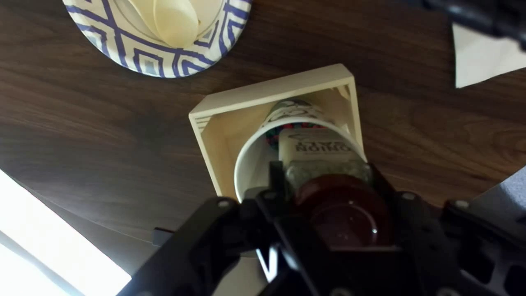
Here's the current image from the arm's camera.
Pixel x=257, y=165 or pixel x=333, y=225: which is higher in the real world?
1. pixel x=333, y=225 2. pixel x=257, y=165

1

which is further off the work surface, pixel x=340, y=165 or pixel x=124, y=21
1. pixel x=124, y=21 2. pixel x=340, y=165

2

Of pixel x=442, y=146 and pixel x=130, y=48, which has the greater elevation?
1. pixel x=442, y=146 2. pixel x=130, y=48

2

